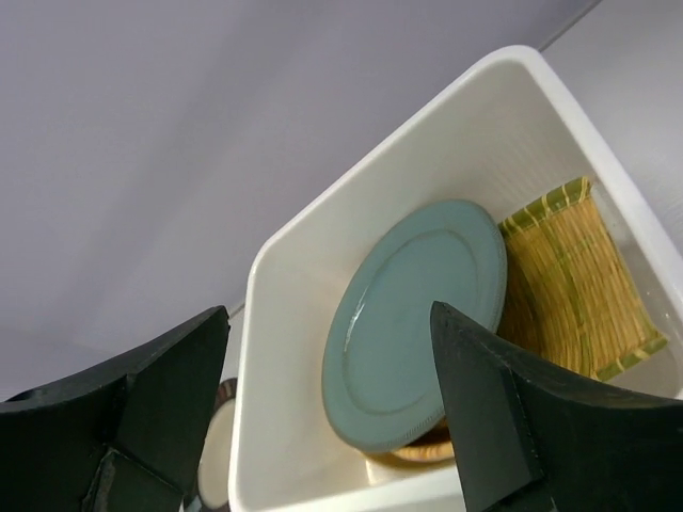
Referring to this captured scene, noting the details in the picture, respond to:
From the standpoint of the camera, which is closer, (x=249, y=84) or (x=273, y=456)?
(x=273, y=456)

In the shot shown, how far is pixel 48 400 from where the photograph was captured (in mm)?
68

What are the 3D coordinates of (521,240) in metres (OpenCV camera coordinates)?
(0.143, -0.015, 0.338)

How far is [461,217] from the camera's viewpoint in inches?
13.60

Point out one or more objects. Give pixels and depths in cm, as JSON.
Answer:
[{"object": "white plastic bin", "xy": [251, 352], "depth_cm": 41.1}, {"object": "orange-yellow plate", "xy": [416, 453], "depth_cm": 28.7}, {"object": "yellow-green slatted square plate", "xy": [576, 277], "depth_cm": 28.3}, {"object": "teal plate", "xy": [416, 320], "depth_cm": 35.2}]

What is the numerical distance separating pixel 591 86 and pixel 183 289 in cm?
74.2

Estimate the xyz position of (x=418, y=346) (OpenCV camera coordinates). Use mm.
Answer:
(60, 69, 335)

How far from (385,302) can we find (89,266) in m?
0.62

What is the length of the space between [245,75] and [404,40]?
0.20m

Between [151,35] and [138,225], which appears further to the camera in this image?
[138,225]

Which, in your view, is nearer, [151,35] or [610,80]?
[610,80]

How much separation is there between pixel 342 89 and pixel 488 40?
189 mm

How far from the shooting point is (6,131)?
548 millimetres

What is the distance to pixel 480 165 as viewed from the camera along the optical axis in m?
0.36

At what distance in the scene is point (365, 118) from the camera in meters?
0.58

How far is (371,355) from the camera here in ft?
1.23

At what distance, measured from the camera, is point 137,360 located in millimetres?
93

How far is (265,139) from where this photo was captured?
0.59m
